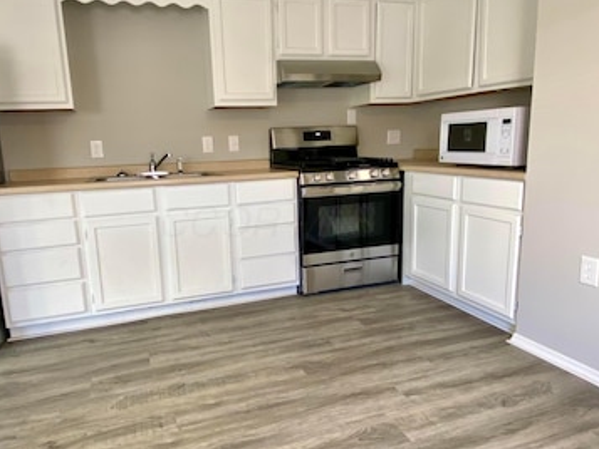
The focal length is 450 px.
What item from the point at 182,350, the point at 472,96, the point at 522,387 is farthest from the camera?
the point at 472,96

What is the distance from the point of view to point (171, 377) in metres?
2.25

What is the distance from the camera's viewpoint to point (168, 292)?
118 inches

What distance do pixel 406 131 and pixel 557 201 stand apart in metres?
1.98

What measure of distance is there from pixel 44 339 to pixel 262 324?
1.36 meters

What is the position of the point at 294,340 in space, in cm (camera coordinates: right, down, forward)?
(-4, 68, 264)

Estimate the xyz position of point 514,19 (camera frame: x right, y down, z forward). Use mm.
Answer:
(1221, -1183, 2684)

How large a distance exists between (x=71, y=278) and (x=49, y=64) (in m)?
1.37

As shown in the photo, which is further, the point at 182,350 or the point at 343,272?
the point at 343,272

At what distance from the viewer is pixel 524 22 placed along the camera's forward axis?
262 cm

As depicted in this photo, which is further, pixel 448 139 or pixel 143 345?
pixel 448 139

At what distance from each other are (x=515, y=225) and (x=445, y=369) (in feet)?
2.87

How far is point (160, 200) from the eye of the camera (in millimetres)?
2876

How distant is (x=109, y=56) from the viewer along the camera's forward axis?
3.13 meters

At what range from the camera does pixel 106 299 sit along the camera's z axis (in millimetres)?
2840

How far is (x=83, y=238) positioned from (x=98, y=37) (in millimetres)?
1458

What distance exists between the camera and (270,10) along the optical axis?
3209mm

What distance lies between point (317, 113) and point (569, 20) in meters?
1.99

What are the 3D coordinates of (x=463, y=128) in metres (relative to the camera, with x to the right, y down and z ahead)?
(1.06, -0.63, 3.02)

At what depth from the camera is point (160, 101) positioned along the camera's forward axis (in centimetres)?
330

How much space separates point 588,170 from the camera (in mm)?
2098

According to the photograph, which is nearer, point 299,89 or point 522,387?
point 522,387

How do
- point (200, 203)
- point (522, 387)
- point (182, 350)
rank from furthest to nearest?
point (200, 203), point (182, 350), point (522, 387)
